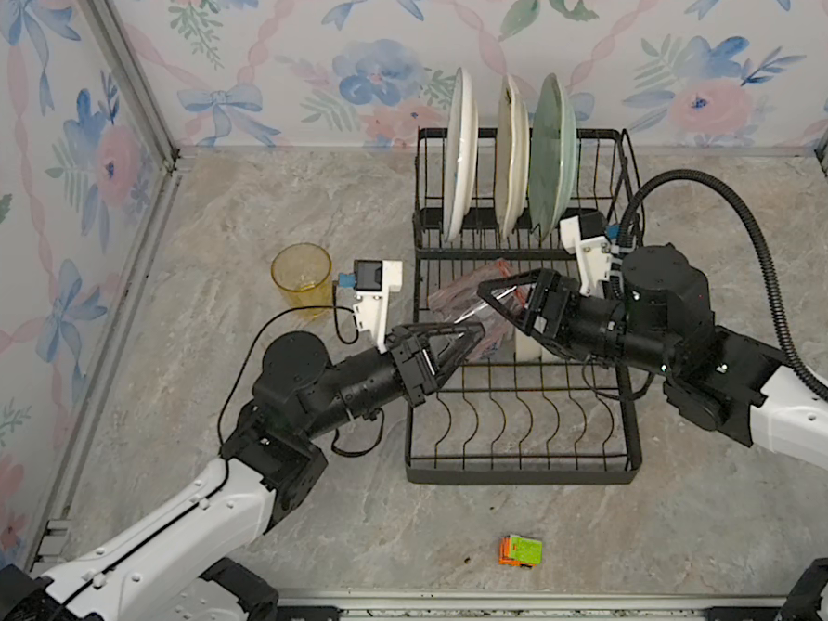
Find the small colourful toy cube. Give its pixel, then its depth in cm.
(513, 549), 79.3 cm
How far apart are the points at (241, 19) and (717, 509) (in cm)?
95.3
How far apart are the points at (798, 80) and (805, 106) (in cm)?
7.2
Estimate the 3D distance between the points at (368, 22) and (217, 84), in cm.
28.6
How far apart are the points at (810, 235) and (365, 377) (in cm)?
81.3
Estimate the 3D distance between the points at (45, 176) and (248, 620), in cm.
61.6
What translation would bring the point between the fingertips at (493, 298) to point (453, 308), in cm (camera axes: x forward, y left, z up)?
0.0, 4.3, -1.1
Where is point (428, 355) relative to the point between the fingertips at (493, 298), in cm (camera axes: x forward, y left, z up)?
-6.1, 6.7, -5.0
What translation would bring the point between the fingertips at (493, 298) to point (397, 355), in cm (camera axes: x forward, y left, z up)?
-10.1, 9.4, -4.3
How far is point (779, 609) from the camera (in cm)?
68.7
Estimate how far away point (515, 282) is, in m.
0.690
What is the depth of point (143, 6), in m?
1.037
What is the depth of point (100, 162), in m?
1.064
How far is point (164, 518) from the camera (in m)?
0.519
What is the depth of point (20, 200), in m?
0.859
